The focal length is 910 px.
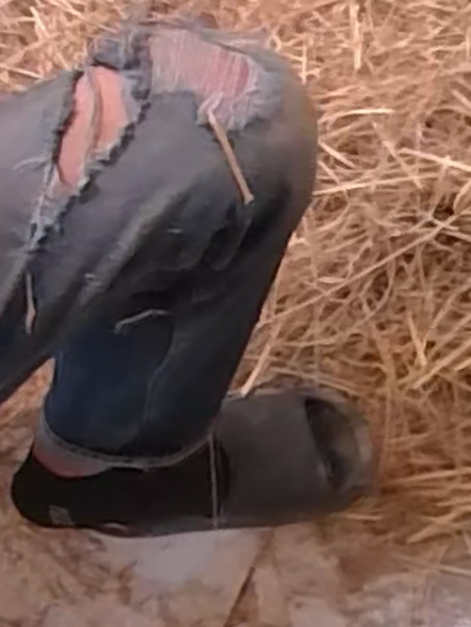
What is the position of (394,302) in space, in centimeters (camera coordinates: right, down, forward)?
(14.5, -1.1, 84.5)

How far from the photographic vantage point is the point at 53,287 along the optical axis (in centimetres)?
46.1

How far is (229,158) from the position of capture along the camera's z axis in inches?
17.08

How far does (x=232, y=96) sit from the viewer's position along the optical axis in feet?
1.42

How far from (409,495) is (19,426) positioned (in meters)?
0.38

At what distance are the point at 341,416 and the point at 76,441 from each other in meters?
0.26

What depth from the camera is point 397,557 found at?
0.88m

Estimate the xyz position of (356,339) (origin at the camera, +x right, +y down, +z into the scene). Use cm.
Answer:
(11.2, 2.3, 86.6)

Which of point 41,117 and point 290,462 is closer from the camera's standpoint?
point 41,117

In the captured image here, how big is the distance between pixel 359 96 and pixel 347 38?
5.8cm

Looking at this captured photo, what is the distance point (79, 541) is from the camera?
861 mm

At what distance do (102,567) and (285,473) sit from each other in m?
0.19

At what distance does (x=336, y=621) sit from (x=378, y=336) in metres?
0.26

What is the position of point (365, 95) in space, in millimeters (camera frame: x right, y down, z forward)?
(108, -182, 757)

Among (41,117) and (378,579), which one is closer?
(41,117)

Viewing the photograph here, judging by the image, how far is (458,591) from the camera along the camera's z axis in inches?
34.43

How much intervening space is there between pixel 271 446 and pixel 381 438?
12.9 cm

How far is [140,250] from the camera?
1.501ft

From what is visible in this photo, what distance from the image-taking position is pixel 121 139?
0.43m

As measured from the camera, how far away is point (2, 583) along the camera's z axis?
2.765 ft
